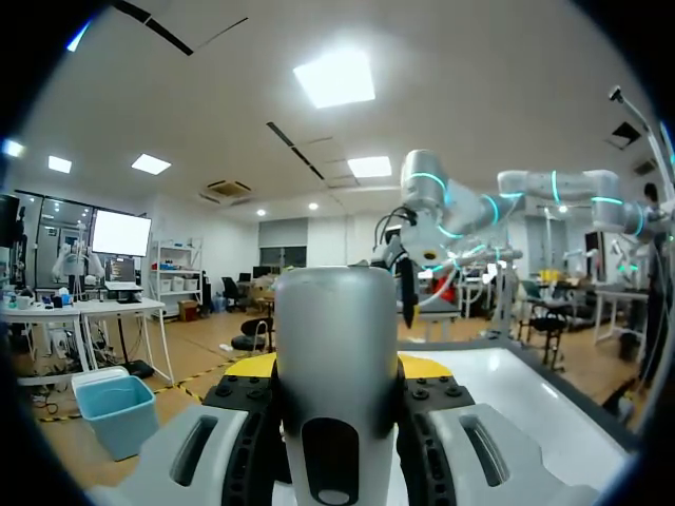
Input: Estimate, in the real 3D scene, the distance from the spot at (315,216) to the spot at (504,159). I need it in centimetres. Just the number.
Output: 438
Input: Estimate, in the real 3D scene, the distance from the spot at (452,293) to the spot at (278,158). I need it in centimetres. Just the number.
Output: 395
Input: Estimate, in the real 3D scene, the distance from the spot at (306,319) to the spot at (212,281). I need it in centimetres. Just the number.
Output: 555
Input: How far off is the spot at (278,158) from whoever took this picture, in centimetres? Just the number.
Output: 285
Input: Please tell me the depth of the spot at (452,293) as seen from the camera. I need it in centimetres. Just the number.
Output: 406
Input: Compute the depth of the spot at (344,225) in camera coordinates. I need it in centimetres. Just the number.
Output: 534
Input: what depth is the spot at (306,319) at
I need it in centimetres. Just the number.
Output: 8
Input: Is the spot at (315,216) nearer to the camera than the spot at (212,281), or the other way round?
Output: spot at (212,281)
